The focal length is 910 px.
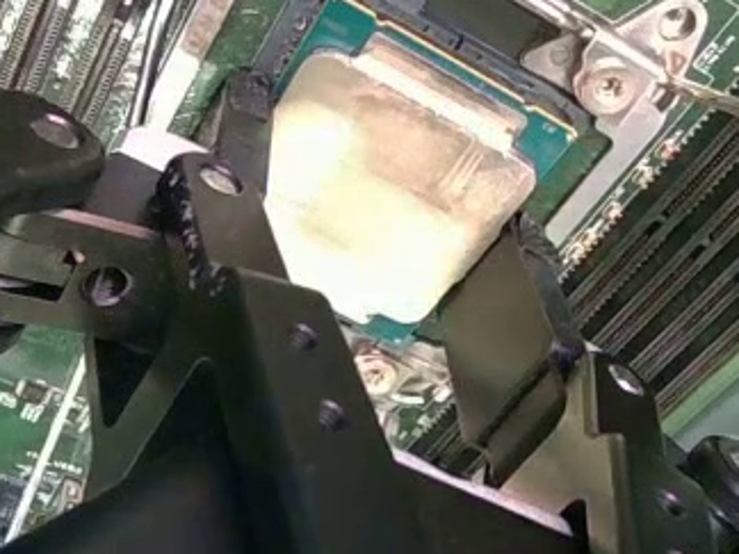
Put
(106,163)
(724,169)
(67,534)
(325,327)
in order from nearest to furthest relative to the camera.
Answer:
1. (67,534)
2. (325,327)
3. (106,163)
4. (724,169)

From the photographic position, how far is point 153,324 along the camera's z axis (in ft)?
0.35

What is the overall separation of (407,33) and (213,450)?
0.260 ft

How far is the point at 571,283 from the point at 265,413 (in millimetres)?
105

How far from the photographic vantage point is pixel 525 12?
0.450ft

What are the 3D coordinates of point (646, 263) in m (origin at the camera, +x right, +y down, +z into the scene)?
(0.050, -0.003, 0.167)

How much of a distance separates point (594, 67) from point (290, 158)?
4.8 centimetres

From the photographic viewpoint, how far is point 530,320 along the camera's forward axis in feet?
0.44

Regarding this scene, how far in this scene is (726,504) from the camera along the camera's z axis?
4.33 inches

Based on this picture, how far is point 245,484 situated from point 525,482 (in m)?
0.05

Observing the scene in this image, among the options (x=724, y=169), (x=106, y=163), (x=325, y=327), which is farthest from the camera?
(x=724, y=169)

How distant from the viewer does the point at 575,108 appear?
0.473 feet

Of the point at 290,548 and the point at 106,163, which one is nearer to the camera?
the point at 290,548

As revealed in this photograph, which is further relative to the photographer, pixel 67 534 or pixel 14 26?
pixel 14 26

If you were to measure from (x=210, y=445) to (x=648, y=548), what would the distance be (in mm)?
42

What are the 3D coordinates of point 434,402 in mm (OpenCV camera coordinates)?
(13, 25, 187)

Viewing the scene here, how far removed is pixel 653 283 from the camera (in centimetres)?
17.0

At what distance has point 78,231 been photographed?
0.323ft

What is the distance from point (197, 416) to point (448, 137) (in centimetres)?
6.7

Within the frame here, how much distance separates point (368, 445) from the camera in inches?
3.07

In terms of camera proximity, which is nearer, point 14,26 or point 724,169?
point 14,26

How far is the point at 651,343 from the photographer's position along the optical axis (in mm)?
178

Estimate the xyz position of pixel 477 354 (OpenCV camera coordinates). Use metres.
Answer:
(0.017, 0.012, 0.144)
